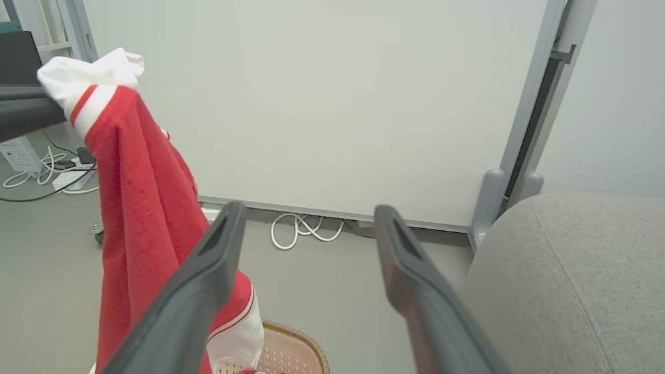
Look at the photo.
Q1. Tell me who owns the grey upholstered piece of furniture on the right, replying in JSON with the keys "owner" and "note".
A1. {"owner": null, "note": "The photo doesn't show who owns it."}

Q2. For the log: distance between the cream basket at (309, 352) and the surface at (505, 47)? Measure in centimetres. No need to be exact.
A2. 63 cm

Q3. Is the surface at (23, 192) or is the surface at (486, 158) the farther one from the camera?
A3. the surface at (23, 192)

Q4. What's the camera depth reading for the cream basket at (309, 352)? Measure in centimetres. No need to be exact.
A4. 45 cm

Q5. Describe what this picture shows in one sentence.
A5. A red and white piece of fabric hangs from a dark gripper over a basket on a grey floor, with a white panel behind and part of a grey upholstered piece of furniture on the right.

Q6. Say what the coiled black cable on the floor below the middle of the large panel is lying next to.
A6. The coiled cable there is white, not black; it lies by the panel's bottom edge.

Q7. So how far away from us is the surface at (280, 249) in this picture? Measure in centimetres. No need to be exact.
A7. 84 cm

